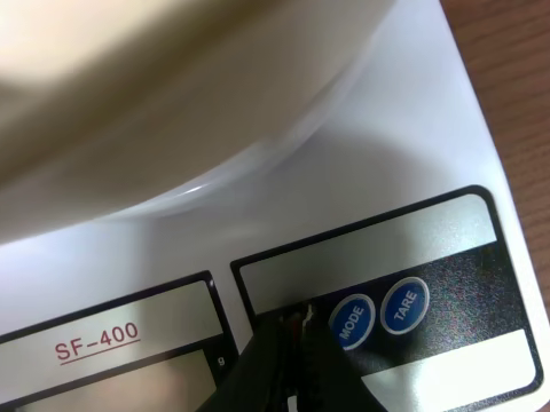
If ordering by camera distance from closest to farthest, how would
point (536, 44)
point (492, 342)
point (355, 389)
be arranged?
1. point (355, 389)
2. point (492, 342)
3. point (536, 44)

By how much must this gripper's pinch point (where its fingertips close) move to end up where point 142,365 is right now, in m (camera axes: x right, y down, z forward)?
(-0.038, 0.007, 0.002)

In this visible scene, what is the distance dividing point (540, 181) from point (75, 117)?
0.455 ft

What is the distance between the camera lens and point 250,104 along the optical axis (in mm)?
100

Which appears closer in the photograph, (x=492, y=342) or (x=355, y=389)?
(x=355, y=389)

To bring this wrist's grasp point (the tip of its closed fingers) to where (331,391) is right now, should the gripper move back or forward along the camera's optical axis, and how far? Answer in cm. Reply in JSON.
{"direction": "back", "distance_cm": 3.6}

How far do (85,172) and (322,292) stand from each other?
72 millimetres

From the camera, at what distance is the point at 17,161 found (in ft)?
0.356

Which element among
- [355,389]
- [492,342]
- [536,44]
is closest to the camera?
[355,389]

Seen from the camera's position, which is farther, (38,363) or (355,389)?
(38,363)

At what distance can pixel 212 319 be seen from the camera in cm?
9.5

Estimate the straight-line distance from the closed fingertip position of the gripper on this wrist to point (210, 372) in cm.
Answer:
2.3

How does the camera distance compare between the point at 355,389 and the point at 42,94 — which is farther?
the point at 42,94

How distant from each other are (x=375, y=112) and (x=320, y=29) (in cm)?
3.1

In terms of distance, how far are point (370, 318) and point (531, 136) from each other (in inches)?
2.95

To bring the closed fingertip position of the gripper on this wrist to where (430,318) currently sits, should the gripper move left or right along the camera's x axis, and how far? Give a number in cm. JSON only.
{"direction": "right", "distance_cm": 3.4}

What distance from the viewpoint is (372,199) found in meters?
0.091

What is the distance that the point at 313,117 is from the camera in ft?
0.313

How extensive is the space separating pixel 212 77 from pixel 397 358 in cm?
9.0

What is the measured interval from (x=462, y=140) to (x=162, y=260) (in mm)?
81

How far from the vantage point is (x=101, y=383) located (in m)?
0.098

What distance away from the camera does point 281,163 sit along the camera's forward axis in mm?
96

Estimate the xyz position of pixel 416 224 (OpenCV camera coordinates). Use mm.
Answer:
(35, 5, 90)

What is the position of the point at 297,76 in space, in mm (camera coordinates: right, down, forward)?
(6, -35, 100)

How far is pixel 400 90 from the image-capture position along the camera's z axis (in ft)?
0.301

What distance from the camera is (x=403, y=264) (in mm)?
91

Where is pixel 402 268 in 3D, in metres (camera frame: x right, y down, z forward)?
(0.032, 0.016, 0.091)
